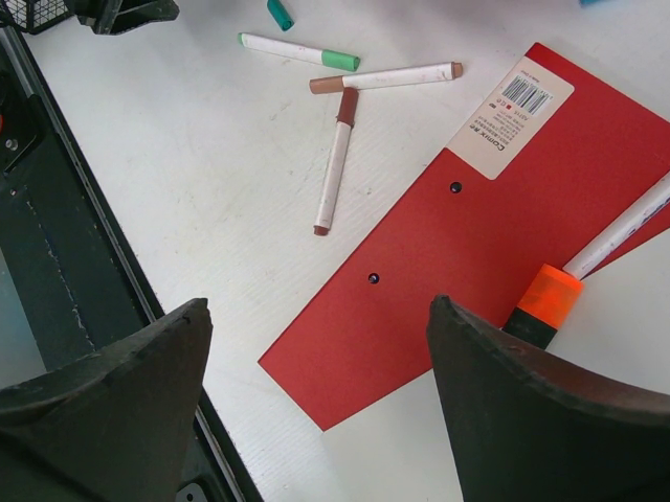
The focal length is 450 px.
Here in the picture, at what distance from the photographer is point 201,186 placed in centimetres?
41.5

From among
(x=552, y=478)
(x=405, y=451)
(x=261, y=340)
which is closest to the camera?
(x=552, y=478)

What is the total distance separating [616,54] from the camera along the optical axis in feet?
1.018

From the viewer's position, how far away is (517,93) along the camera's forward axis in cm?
30.9

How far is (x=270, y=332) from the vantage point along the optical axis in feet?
1.216

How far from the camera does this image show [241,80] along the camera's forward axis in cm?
41.5

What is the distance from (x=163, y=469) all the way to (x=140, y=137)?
16.28 inches

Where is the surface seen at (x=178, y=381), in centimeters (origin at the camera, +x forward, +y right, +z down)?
(11.4, -4.0, 3.3)

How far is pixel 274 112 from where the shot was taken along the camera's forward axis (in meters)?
0.398

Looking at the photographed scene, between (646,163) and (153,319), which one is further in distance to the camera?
(153,319)

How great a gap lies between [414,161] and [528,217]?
0.310ft

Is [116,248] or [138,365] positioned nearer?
[138,365]

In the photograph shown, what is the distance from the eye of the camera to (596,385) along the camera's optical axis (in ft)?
0.256

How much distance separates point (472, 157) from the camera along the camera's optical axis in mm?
314

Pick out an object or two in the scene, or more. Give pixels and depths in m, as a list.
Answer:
- white marker (652, 199): 0.273 m
- red notebook cover (443, 251): 0.315 m
- orange highlighter (548, 298): 0.278 m

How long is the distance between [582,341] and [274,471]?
0.798 feet

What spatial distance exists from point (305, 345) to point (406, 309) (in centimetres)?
8.2

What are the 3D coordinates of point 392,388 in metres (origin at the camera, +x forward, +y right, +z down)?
(0.317, 0.040, 0.097)
